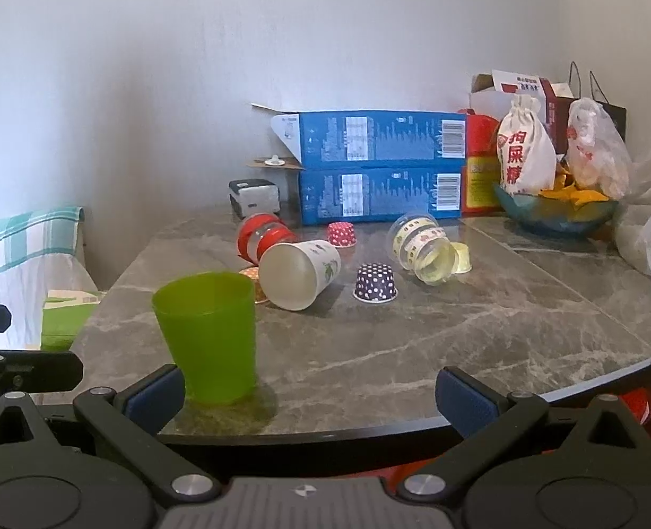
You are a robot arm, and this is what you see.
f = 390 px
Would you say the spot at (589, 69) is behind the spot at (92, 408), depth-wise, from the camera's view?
yes
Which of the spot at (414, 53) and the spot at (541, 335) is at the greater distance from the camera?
the spot at (414, 53)
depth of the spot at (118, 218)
approx. 90.9 cm
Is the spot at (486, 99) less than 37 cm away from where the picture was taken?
no
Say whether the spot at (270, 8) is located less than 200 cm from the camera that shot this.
yes
